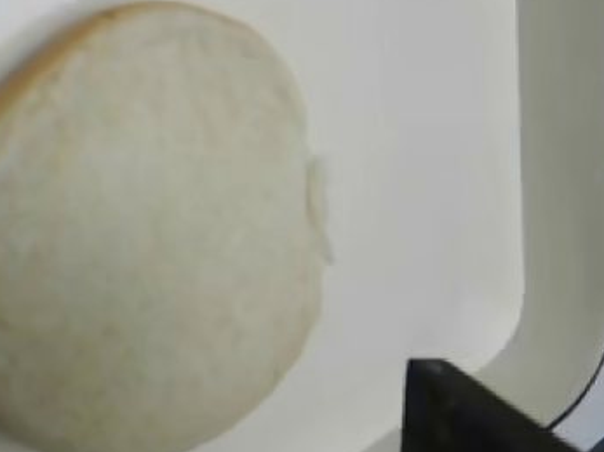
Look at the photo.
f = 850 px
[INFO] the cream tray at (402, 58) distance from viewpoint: 8.5in.
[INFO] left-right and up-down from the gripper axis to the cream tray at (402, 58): Right: 2.2in, then up: 1.2in.
